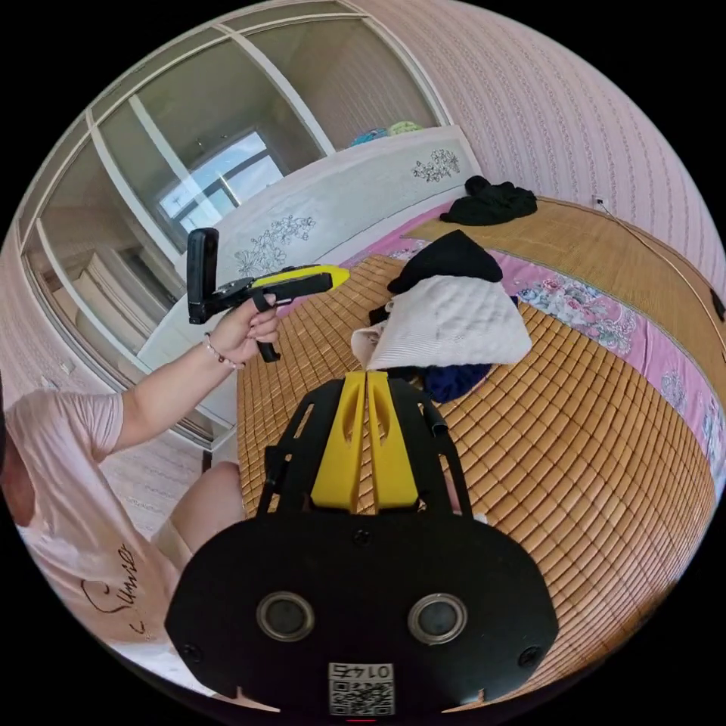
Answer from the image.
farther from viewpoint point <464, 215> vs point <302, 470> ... point <464, 215>
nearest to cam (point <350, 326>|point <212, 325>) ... point <350, 326>
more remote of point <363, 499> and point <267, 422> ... point <267, 422>
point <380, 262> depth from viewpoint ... 830 mm
